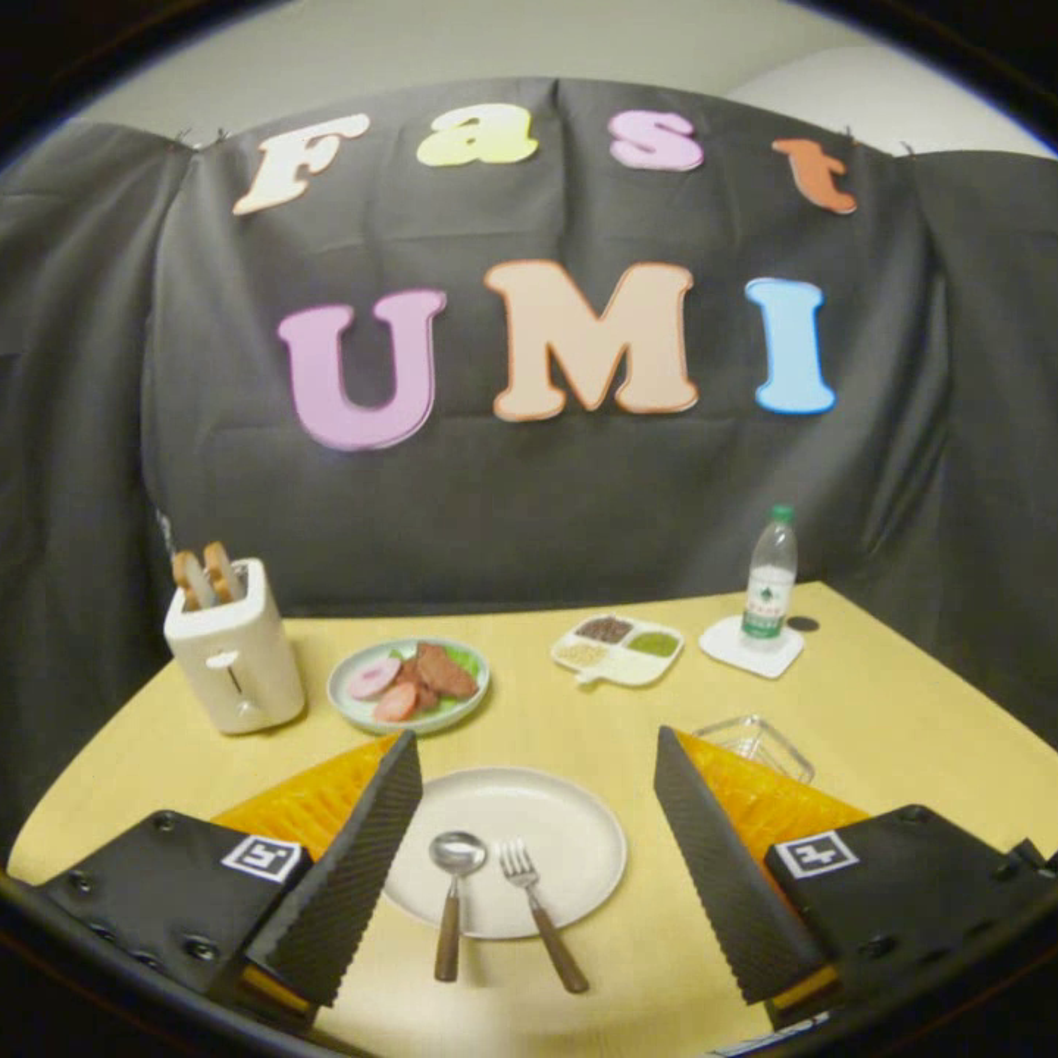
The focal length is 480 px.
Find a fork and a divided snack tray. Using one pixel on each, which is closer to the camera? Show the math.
Fork: pixel (516, 864), depth ≈ 30.1 cm
Divided snack tray: pixel (620, 648), depth ≈ 66.3 cm
Compare the depths: 30.1 < 66.3
Answer: fork
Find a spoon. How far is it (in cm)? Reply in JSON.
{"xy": [457, 850], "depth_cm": 30.8}
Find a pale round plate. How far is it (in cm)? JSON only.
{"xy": [497, 803], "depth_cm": 37.1}
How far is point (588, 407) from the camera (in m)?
0.765
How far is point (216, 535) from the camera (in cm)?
77.8
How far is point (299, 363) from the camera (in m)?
0.691
